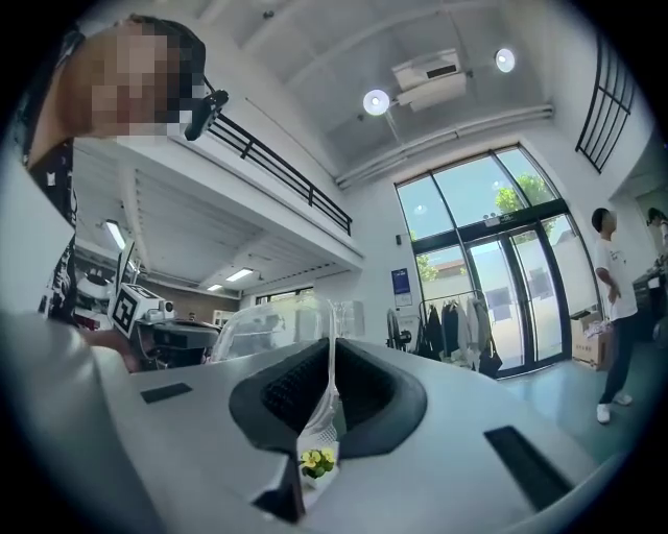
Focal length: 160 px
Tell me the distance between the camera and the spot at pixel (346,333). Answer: around 9.1 feet
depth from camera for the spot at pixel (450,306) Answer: around 6.8 feet
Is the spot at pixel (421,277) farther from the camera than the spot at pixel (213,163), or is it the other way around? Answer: the spot at pixel (421,277)
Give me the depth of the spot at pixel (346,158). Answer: around 14.0 feet
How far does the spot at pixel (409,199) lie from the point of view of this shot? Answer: around 11.4 feet
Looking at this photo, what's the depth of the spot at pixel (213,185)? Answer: around 3.9 feet
